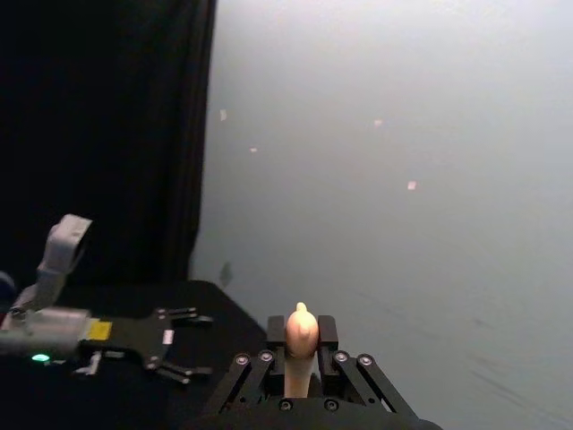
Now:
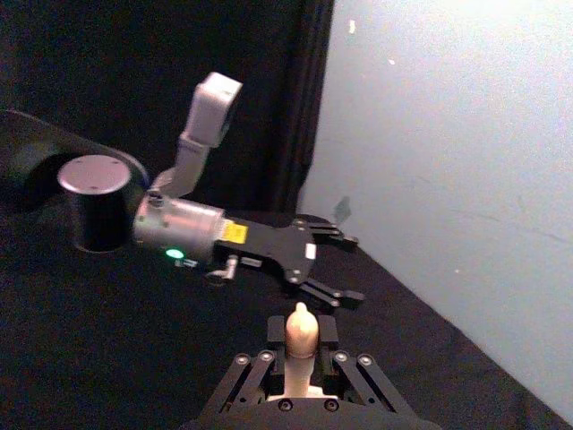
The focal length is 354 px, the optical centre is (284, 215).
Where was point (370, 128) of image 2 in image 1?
[242, 203]
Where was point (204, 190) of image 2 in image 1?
[91, 265]
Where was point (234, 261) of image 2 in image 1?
[97, 357]
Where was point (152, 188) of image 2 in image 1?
[15, 305]
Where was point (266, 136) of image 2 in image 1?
[153, 208]
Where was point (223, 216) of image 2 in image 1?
[88, 316]
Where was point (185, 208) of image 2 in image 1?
[50, 315]
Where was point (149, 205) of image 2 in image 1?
[13, 319]
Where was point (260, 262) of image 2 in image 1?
[122, 354]
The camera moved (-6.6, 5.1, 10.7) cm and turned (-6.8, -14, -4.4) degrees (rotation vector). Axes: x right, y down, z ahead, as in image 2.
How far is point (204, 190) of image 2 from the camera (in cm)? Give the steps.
Match in image 1: (91, 265)
Lens distortion: small
Corrected for the turn = (91, 265) rotated by (6.8, 14, 4.4) degrees = (191, 210)
Disparity in y = 210 - 190 = 20 px
Pixels from centre = 210 - 215 = -5 px
Depth = (focal length · move down - pixels from centre · move ahead) / disparity = (354 · 5.1 - (-5) · 10.7) / 20 = (1805.4 - (-53.5)) / 20 = 1858.9 / 20 = 92.9 cm
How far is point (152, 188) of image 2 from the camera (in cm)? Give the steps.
Match in image 1: (15, 305)
Lens distortion: small
Corrected for the turn = (15, 305) rotated by (6.8, 14, 4.4) degrees = (132, 238)
Disparity in y = 238 - 188 = 50 px
Pixels from centre = 238 - 215 = 23 px
Depth = (focal length · move down - pixels from centre · move ahead) / disparity = (354 · 5.1 - 23 · 10.7) / 50 = (1805.4 - 246.1) / 50 = 1559.3 / 50 = 31.2 cm
